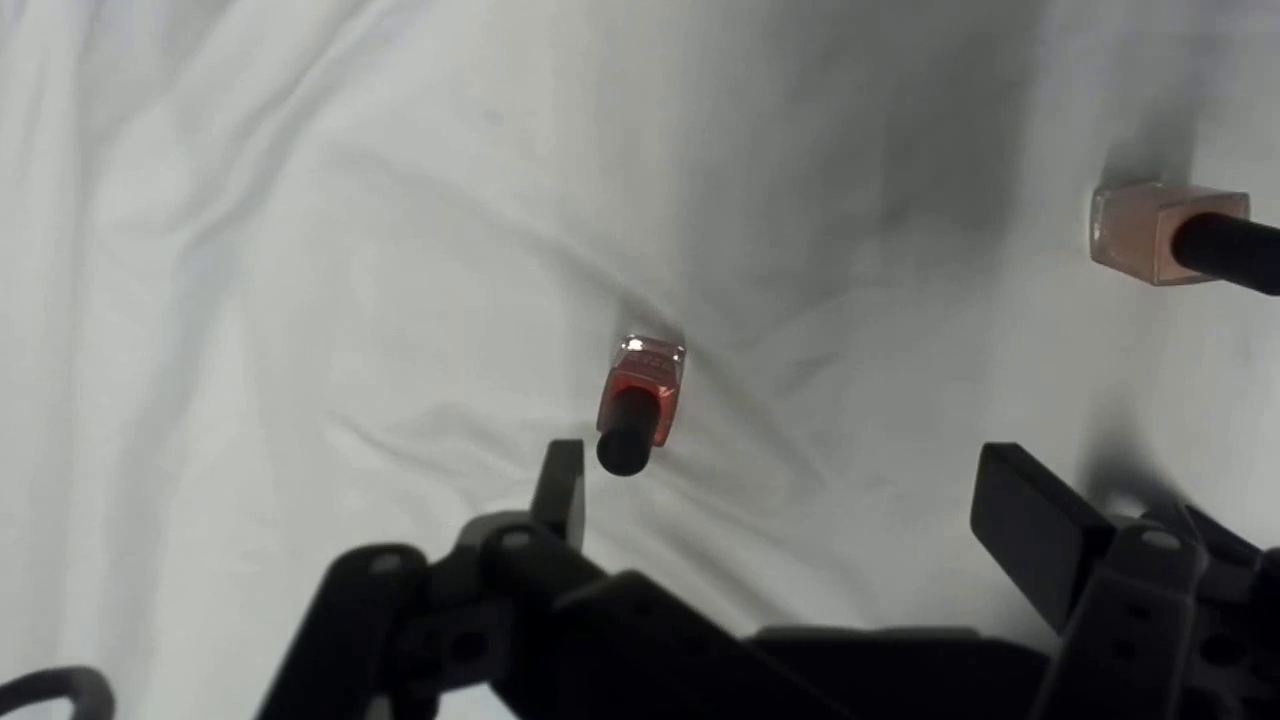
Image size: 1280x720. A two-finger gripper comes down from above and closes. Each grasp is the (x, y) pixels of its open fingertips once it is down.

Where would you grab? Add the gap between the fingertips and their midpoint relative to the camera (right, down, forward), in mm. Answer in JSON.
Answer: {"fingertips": [[572, 397], [685, 434]], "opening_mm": 42, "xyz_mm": [-5, 18, 260]}

